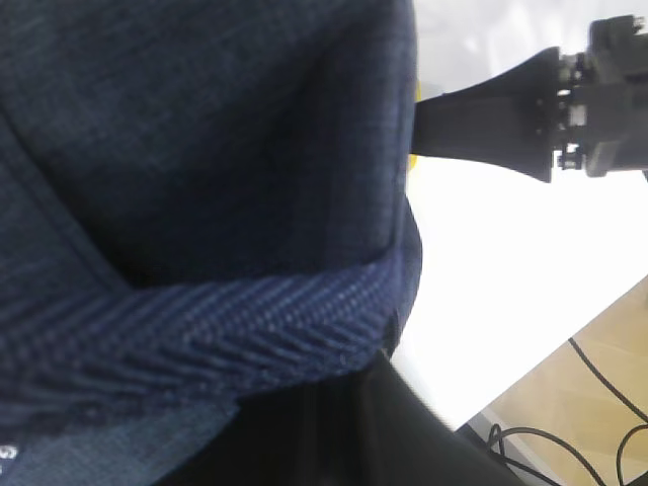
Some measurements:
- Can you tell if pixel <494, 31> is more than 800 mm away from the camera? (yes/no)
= no
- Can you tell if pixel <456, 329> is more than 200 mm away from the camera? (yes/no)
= yes
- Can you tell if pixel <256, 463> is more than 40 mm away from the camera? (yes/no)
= yes
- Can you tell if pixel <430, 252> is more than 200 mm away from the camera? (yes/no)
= yes
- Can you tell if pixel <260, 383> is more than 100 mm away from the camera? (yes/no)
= no
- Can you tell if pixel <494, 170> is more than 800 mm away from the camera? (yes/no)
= no
